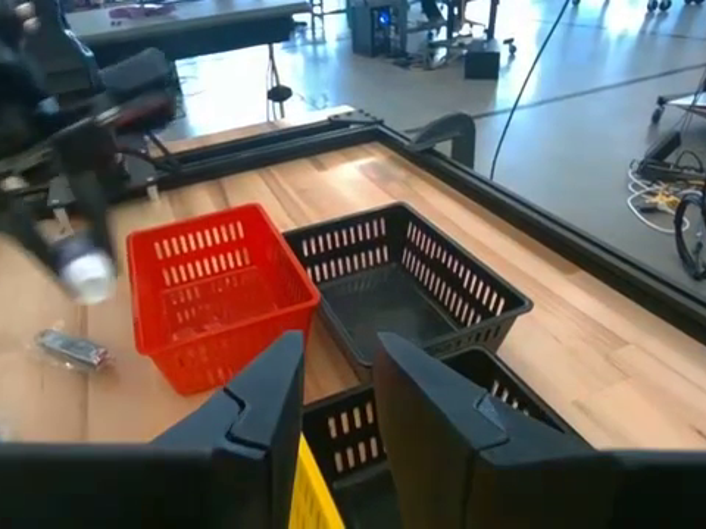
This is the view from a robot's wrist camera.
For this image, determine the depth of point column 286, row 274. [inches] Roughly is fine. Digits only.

14

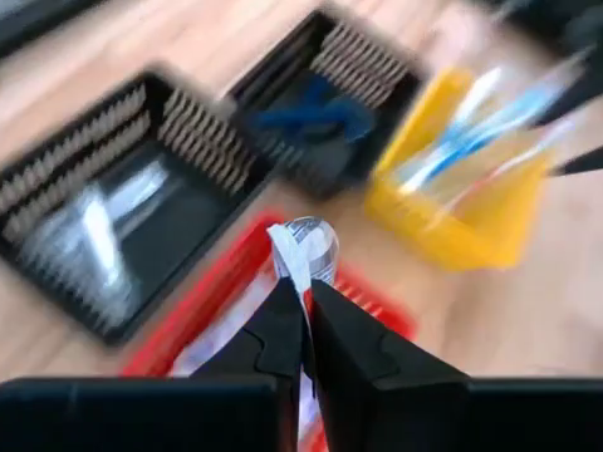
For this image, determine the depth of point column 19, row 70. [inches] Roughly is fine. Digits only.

11

